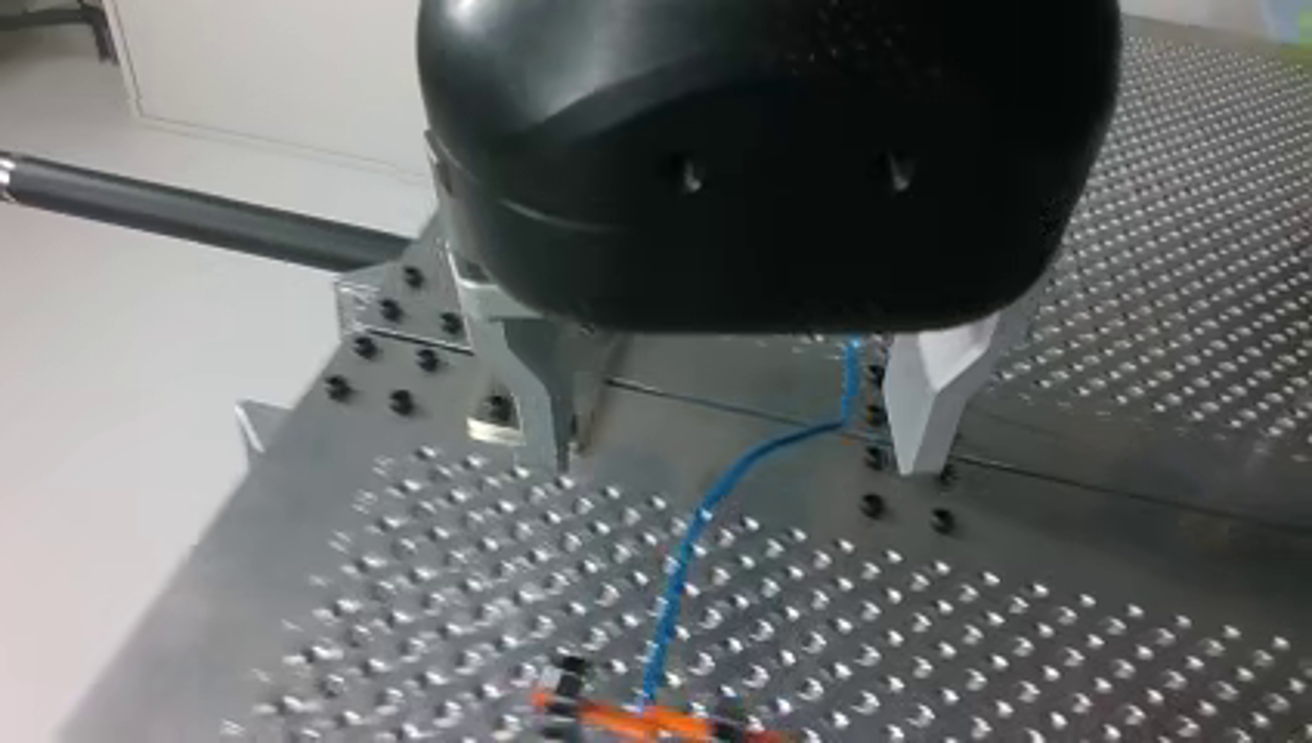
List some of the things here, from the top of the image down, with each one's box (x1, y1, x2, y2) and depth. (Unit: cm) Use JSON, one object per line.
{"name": "black pole", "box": [0, 152, 412, 272], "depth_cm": 55.1}
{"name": "black screw", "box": [483, 393, 511, 424], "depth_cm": 40.8}

